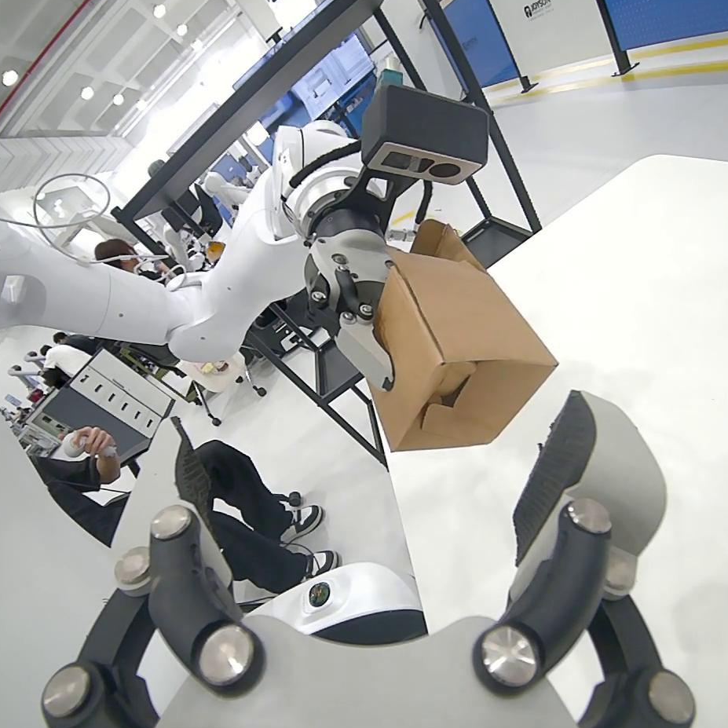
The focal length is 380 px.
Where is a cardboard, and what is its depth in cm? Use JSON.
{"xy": [468, 358], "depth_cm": 19.4}
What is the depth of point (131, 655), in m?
0.070
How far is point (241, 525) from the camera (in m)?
0.976
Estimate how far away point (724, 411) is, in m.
0.297
